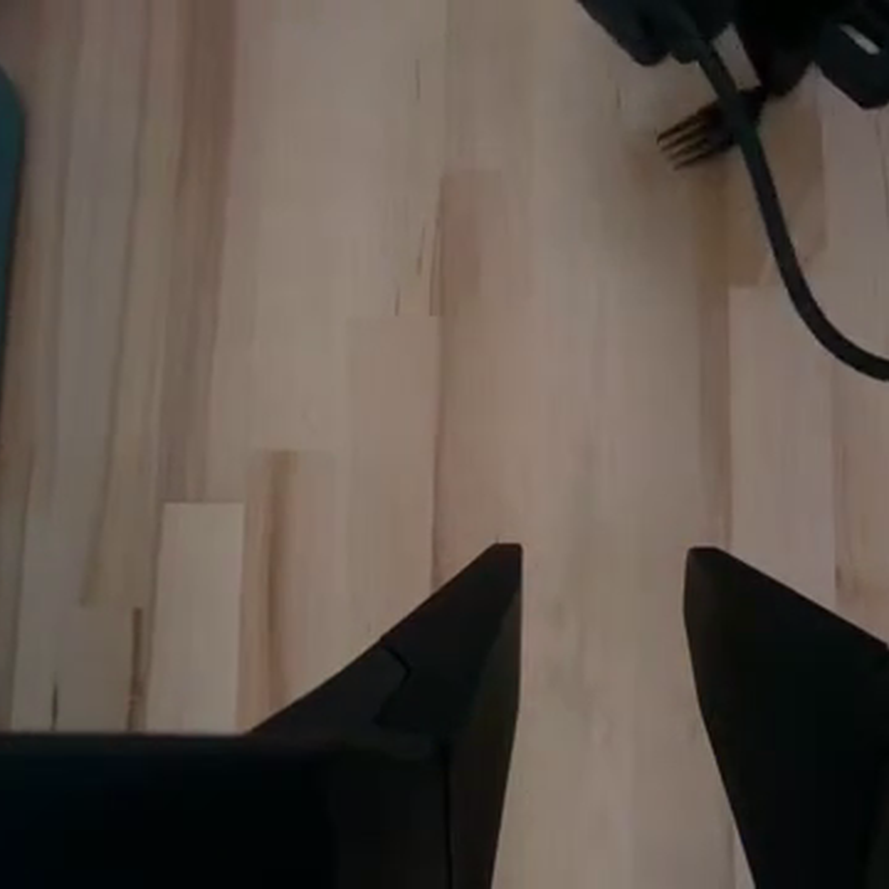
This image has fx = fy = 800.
Robot, how far are your fingertips from the fork @ (700, 137)?
A) 0.34 m
B) 1.90 m
C) 1.07 m
D) 0.60 m
=> A) 0.34 m
